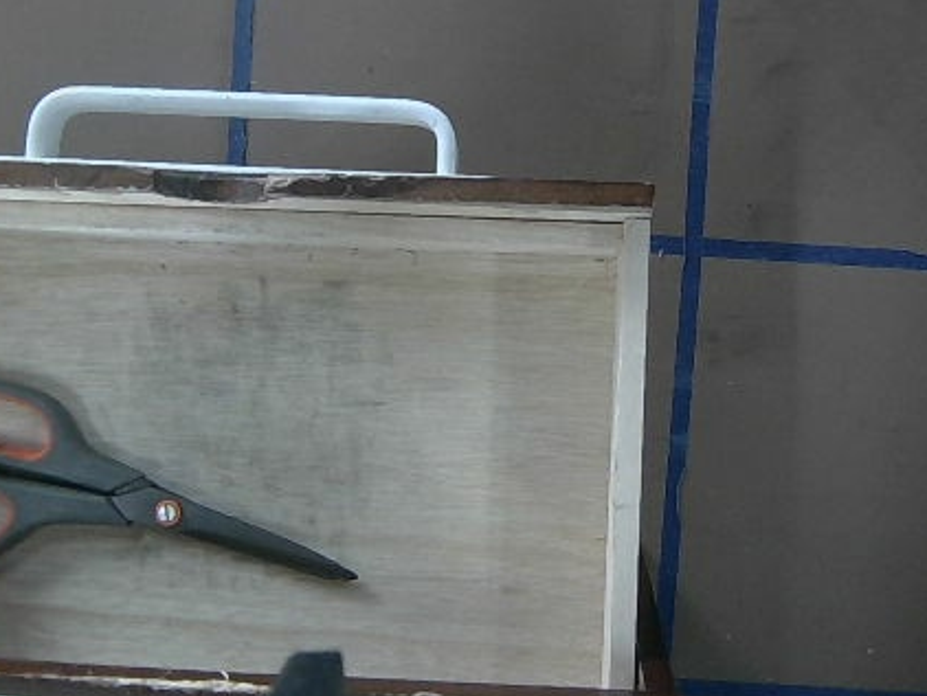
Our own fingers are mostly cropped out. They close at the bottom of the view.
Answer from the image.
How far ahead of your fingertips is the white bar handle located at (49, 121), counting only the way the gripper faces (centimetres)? ~24.1 centimetres
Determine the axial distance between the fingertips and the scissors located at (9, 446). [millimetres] ~251 millimetres
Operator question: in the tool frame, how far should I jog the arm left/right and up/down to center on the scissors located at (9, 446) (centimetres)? left: 24.4 centimetres; down: 3.0 centimetres
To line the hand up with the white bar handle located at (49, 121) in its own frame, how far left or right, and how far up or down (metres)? left: 0.216 metres; up: 0.100 metres
